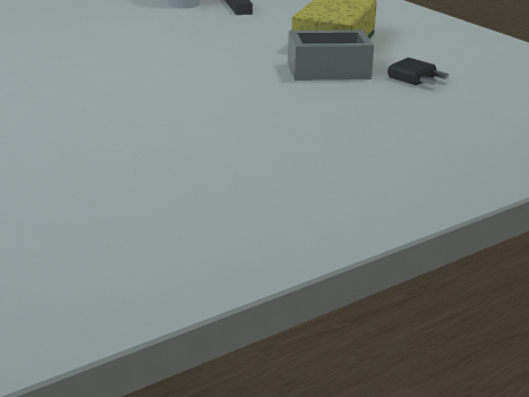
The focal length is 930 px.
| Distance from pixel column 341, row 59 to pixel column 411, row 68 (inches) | 2.7 inches |
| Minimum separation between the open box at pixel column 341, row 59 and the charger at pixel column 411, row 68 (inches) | 0.6 inches |
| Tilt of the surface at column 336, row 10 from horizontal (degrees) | 0° |
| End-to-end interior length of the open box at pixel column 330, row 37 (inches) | 2.4 inches |
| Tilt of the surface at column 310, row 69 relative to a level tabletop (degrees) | 90° |
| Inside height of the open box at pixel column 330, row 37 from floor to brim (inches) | 1.1 inches |
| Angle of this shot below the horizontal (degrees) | 28° |
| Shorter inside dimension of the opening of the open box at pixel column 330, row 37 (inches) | 1.3 inches |
